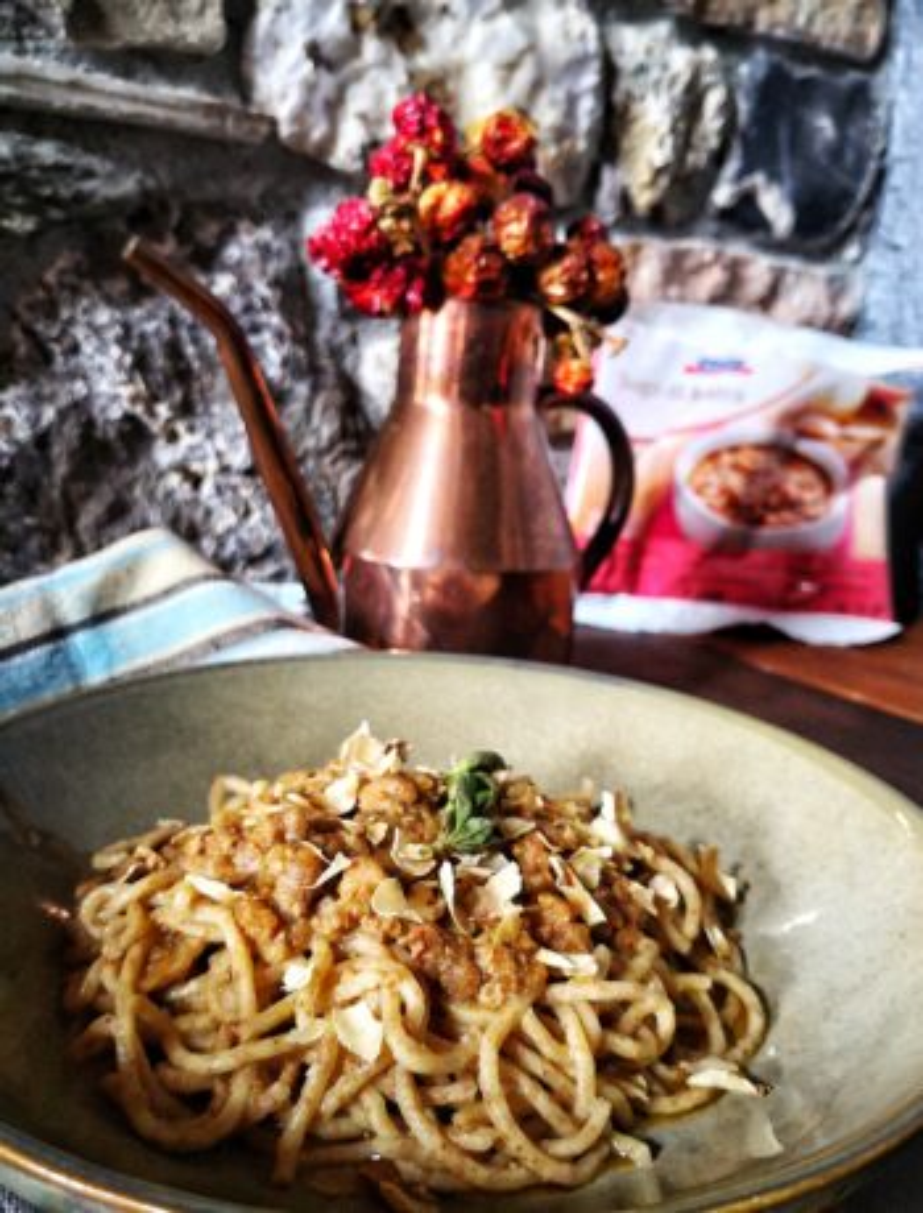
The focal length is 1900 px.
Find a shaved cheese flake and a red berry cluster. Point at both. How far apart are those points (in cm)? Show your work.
Shaved cheese flake: pixel (723, 1079), depth ≈ 56.3 cm
Red berry cluster: pixel (473, 233), depth ≈ 74.7 cm
Gap in the image plane ≈ 29.6 cm
Depth gap = 74.7 - 56.3 = 18.4 cm
Distance = √(gap in the image plane² + depth gap²) = √(29.6² + 18.4²) = 34.9 cm
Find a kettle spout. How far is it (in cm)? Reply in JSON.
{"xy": [257, 428], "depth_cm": 77.0}
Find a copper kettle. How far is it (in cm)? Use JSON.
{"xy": [436, 486], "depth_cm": 75.5}
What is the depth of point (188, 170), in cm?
88.2
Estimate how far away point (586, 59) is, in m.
0.97
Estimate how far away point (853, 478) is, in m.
0.94
